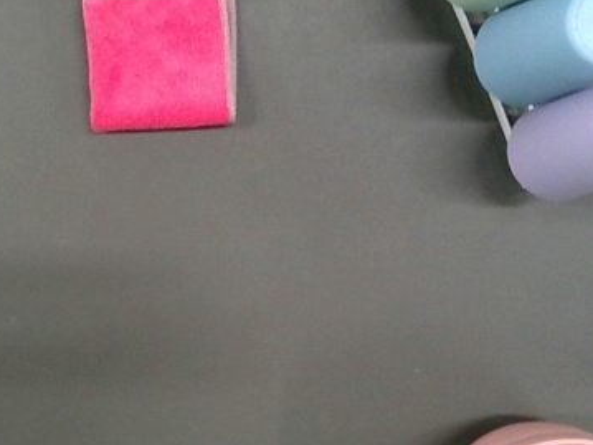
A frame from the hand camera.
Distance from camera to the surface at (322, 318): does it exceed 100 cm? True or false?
False

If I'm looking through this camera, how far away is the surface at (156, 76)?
Roughly 51.2 cm

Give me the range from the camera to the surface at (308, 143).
Roughly 55.9 cm

